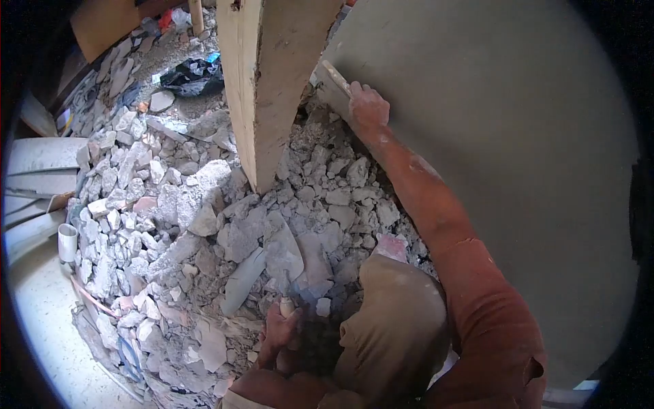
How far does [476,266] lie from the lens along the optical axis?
20.6cm

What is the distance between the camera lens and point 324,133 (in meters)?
0.618

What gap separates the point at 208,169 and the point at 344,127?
0.455 metres

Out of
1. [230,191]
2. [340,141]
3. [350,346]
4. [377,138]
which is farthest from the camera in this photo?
[340,141]

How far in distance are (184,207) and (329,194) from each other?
42.6 centimetres

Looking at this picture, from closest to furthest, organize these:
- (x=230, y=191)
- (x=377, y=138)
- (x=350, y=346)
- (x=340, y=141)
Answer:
(x=350, y=346)
(x=377, y=138)
(x=230, y=191)
(x=340, y=141)

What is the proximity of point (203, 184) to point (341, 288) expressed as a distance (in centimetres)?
48.3

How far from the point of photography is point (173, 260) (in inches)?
17.23

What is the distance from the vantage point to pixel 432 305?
0.215 m

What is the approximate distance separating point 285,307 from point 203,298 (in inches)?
8.93

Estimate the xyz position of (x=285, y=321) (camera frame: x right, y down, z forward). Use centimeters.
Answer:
(-8.8, 24.2, 41.0)

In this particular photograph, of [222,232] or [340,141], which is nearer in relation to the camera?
[222,232]

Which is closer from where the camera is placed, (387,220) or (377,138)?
(377,138)

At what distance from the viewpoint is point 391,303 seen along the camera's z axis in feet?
0.770

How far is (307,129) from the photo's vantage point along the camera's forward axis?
0.626 m

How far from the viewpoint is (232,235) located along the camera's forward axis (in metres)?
0.442

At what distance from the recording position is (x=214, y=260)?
18.31 inches

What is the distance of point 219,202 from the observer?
487 millimetres

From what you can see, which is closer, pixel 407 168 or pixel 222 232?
pixel 407 168

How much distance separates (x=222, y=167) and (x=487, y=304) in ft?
2.060

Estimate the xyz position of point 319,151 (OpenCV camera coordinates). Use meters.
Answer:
(-0.019, -0.186, 0.635)

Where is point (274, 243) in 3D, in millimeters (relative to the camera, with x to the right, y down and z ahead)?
(-116, 73, 467)

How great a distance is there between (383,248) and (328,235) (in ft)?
0.676
